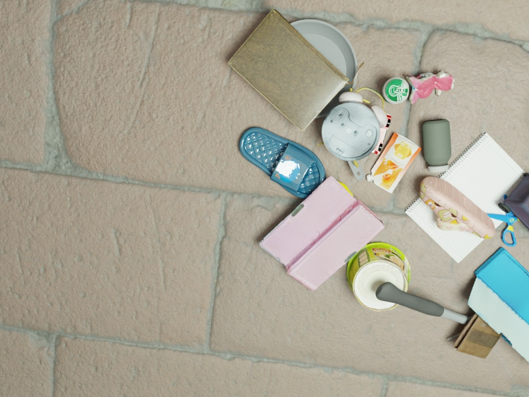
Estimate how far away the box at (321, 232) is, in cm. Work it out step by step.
Edges: (288, 274), (363, 203)
True size: about 22.6 cm
Apparent size = sqrt((363 - 288)^2 + (274 - 203)^2) = 103 px
Focal length: about 510 px
Depth = focal length * true size / apparent size = 510 * 22.6 / 103 = 111.9 cm
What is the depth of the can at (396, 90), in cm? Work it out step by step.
Edges: (381, 90), (410, 90)
True size: about 5.9 cm
Apparent size = 410 - 381 = 29 px
Depth = focal length * true size / apparent size = 510 * 5.9 / 29 = 103.8 cm
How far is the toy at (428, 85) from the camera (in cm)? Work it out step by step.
Edges: (411, 88), (453, 81)
True size: about 9.1 cm
Apparent size = sqrt((453 - 411)^2 + (88 - 81)^2) = 43 px
Depth = focal length * true size / apparent size = 510 * 9.1 / 43 = 107.9 cm
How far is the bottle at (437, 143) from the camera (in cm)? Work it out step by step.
Edges: (435, 119), (438, 172)
True size: about 11.4 cm
Apparent size = sqrt((438 - 435)^2 + (172 - 119)^2) = 53 px
Depth = focal length * true size / apparent size = 510 * 11.4 / 53 = 109.7 cm
